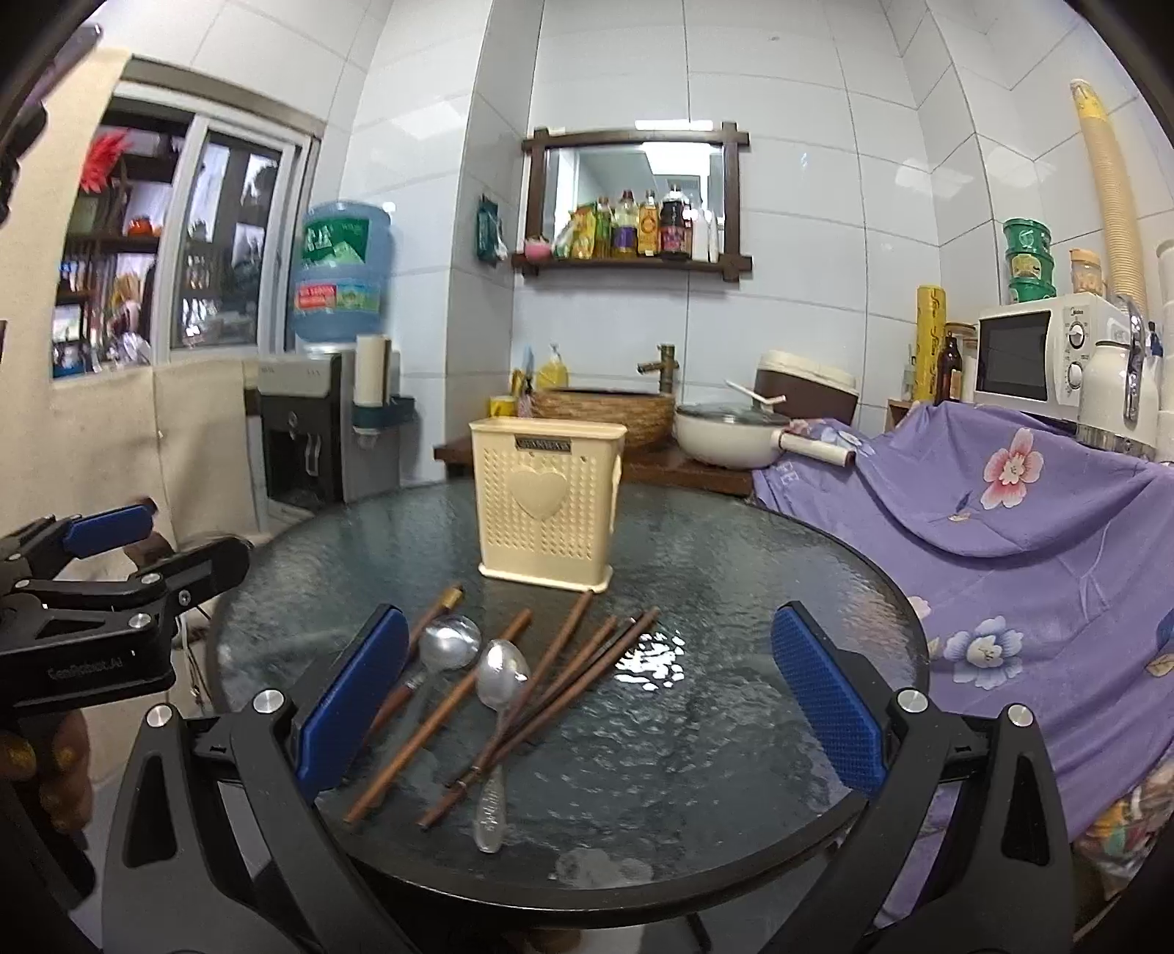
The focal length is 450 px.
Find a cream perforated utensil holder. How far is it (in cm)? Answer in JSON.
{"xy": [548, 478], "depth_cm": 41.3}
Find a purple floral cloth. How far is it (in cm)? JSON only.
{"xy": [931, 505], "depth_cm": 69.8}
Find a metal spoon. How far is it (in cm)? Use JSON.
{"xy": [503, 671], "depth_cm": 27.4}
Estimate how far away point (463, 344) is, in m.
1.22
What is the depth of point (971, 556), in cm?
53.7
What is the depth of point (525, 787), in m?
0.20
